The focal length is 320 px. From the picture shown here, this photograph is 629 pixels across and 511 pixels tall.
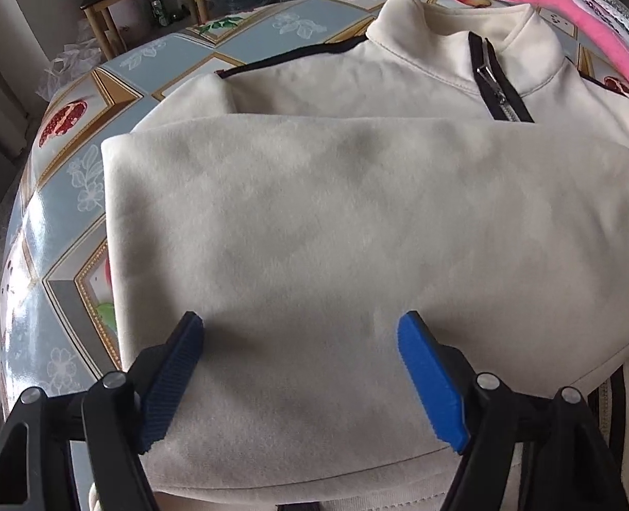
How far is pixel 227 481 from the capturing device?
8.8 cm

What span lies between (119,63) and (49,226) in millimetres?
185

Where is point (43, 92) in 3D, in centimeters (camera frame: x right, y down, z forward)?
(-106.9, -63.3, 77.8)

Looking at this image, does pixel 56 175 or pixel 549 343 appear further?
pixel 56 175

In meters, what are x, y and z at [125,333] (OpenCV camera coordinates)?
(-0.075, 0.033, 0.109)

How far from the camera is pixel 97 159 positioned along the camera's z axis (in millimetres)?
171

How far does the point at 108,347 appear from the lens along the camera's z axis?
125mm

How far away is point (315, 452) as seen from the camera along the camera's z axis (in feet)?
0.313

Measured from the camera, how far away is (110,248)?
0.125 m

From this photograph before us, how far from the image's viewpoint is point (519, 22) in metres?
0.179

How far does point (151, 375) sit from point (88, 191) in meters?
0.149

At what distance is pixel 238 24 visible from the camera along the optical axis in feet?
0.761

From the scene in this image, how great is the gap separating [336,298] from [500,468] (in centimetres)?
8.5

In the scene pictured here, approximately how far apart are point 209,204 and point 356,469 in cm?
12.2

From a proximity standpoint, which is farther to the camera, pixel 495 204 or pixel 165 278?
pixel 495 204

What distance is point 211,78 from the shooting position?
16.9 cm

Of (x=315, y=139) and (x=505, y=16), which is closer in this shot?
(x=315, y=139)

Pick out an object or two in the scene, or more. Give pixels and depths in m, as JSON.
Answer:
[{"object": "cream zip-neck sweatshirt", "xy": [349, 221], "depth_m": 0.132}, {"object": "patterned counter", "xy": [91, 139], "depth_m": 0.179}]
